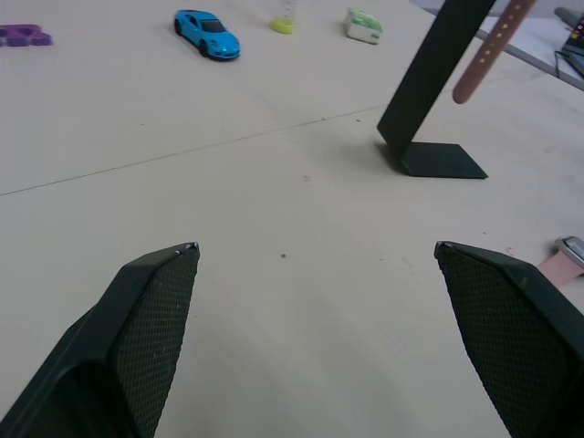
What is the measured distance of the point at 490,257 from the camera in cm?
8.1

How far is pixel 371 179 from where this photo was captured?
12.21 inches

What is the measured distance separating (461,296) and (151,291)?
7.2 cm

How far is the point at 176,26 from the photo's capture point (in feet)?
1.36

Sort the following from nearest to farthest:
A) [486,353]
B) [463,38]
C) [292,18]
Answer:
[486,353] → [463,38] → [292,18]

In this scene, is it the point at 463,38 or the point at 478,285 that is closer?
the point at 478,285

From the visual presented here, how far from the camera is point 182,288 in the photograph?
3.52 inches

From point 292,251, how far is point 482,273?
0.16 m

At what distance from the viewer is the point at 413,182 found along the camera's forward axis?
0.32 metres

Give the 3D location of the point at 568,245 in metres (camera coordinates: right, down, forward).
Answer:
(0.232, 0.022, 0.296)

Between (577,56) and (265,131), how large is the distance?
1.08 m

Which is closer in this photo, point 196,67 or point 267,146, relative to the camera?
point 267,146

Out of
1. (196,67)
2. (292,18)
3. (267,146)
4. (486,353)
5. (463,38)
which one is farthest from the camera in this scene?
(292,18)

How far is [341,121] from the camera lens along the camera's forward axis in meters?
0.37

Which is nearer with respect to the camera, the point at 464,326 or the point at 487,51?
the point at 464,326

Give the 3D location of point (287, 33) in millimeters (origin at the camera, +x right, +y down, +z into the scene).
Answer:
(-5, -263, 503)

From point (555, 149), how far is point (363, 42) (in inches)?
12.33

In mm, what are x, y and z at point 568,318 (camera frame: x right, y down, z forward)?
(48, 17, 61)

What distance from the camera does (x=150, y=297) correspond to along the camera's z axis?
2.72 inches

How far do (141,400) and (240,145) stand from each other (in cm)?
25.1

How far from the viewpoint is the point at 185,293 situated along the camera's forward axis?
0.302ft

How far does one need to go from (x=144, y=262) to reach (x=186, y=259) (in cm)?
1.5

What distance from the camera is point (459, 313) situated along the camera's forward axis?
0.294 ft
